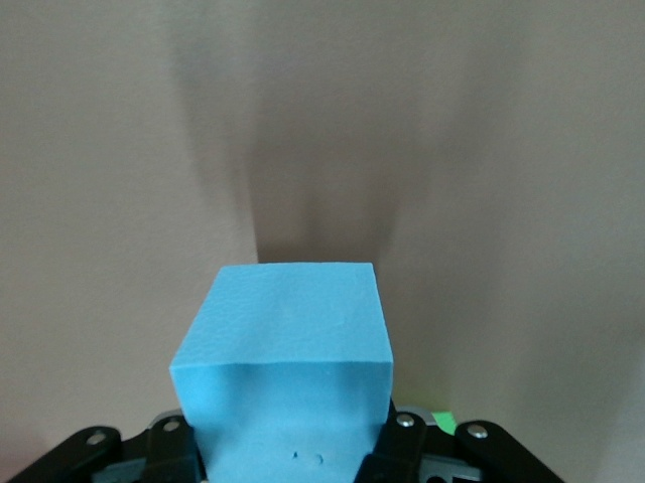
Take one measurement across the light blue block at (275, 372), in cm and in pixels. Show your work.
Real size ≈ 5.7 cm
Edges: (170, 372), (391, 372)
Size in pixels = 391 - 170 = 221 px
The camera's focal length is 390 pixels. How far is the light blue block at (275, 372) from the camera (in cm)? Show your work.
Depth = focal length × real size / size in pixels = 390 × 5.7 / 221 = 10.1 cm
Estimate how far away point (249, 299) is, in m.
0.13
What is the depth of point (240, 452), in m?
0.11
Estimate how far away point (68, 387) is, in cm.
22.1
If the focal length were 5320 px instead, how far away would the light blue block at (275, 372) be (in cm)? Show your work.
Depth = focal length × real size / size in pixels = 5320 × 5.7 / 221 = 137.2 cm
